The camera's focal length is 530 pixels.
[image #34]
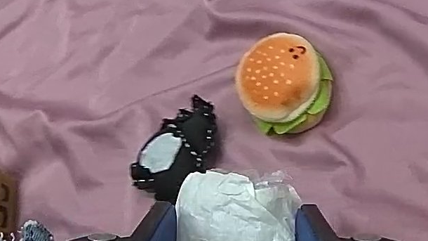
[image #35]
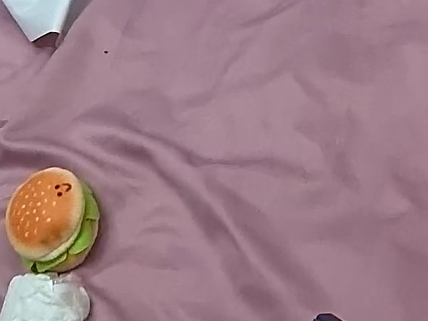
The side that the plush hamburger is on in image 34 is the right.
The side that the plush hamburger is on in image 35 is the left.
